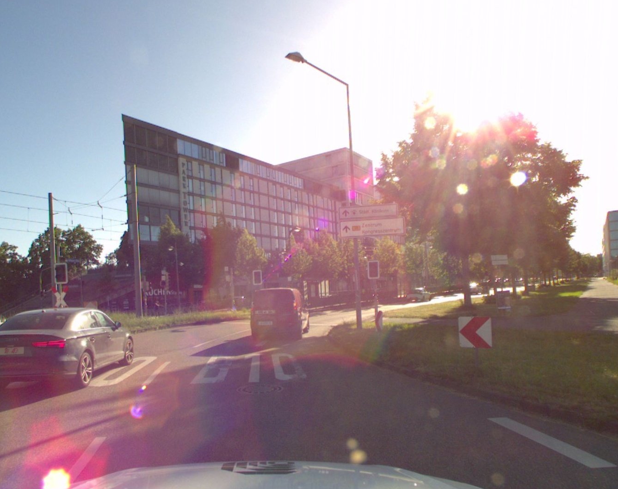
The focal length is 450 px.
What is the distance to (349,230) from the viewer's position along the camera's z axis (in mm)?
17937

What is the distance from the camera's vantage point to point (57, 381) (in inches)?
250

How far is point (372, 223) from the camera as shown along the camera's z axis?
58.8 feet

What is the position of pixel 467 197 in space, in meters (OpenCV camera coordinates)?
(7.84, -2.23, 24.24)

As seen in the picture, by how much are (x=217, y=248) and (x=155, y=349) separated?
4868 cm

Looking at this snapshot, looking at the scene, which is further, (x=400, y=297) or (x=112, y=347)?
(x=400, y=297)

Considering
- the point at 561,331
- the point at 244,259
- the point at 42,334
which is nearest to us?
the point at 42,334

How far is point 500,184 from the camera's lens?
2403 centimetres

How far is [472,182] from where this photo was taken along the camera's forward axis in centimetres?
2327

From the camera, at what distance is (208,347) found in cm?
1315

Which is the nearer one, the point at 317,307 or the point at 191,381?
the point at 191,381

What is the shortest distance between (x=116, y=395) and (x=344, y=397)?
3.64m

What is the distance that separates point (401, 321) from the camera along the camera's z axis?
22.4 m

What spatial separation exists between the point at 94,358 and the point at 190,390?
2127 mm

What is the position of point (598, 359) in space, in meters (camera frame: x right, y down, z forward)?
(5.30, 2.13, 8.91)

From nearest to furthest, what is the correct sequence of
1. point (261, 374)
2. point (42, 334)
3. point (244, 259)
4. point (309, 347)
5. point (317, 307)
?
point (42, 334), point (261, 374), point (309, 347), point (317, 307), point (244, 259)

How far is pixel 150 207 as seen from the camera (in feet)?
225

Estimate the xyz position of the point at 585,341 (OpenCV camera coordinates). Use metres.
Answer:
(6.86, 2.45, 12.11)

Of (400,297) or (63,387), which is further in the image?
(400,297)

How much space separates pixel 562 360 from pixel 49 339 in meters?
8.81

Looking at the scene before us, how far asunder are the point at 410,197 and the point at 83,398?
814 inches

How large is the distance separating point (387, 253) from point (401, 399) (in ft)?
148

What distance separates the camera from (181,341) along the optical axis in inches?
579
